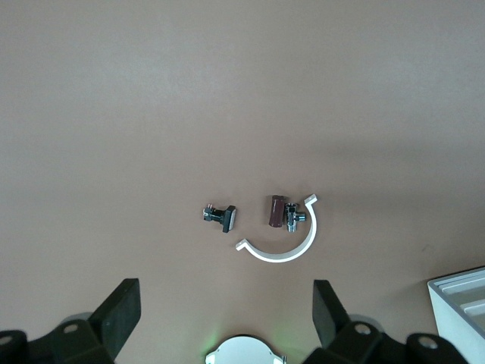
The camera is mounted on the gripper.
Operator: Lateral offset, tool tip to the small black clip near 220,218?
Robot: left: 4.0 cm
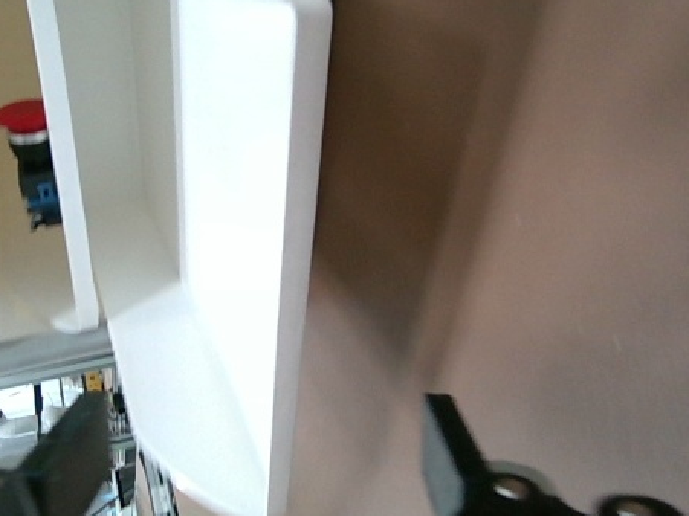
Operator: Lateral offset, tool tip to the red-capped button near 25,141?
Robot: left: 15.5 cm
